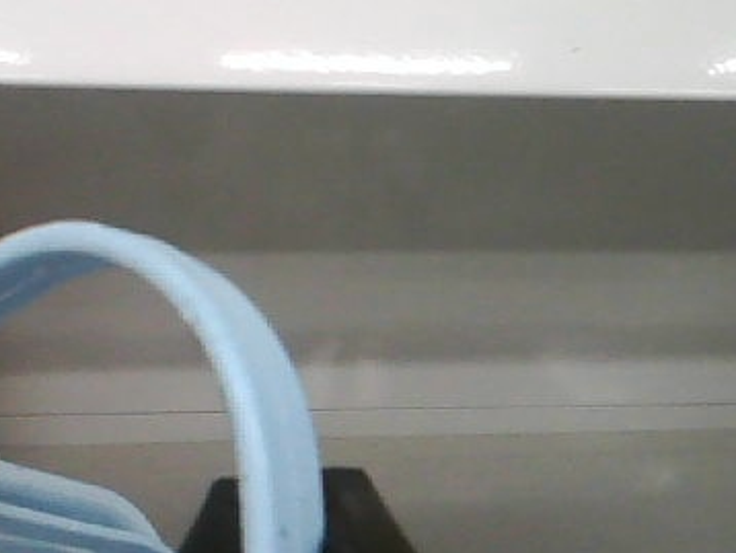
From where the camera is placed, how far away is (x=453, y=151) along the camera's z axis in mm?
600

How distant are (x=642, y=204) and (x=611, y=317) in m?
0.076

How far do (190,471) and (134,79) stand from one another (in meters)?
0.394

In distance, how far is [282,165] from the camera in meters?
0.579

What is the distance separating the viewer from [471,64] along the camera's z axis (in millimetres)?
248

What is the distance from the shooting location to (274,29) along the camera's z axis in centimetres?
23.7

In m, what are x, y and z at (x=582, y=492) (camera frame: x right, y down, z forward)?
(0.125, 0.127, 0.604)

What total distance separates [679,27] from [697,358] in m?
0.466

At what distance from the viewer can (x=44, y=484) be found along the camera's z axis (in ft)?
0.678

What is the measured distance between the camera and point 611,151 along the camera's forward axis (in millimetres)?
621

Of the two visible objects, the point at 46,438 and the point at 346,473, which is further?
the point at 46,438

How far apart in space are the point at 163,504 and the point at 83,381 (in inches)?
3.68

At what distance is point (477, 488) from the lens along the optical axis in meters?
0.596

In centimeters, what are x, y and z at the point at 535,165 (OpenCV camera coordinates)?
(9.9, -6.6, 61.4)

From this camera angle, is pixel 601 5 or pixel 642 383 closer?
pixel 601 5

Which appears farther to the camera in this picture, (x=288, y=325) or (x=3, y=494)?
(x=288, y=325)

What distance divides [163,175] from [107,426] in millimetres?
164

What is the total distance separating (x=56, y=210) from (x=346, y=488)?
0.498m

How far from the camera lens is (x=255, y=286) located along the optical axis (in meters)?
0.605

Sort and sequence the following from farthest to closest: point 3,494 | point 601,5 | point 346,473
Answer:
1. point 601,5
2. point 3,494
3. point 346,473

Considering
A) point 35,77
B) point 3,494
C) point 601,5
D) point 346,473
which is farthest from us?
point 601,5

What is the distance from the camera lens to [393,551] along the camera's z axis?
9.4cm

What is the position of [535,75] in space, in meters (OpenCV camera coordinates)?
(0.041, -0.049, 0.252)
